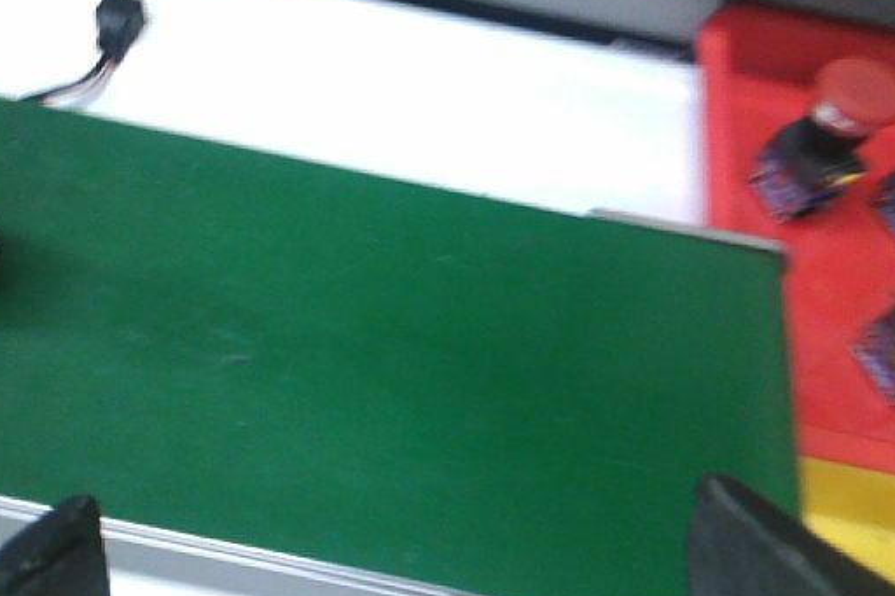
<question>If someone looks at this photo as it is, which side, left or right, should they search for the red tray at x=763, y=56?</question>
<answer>right</answer>
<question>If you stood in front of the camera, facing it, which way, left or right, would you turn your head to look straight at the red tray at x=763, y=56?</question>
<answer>left</answer>
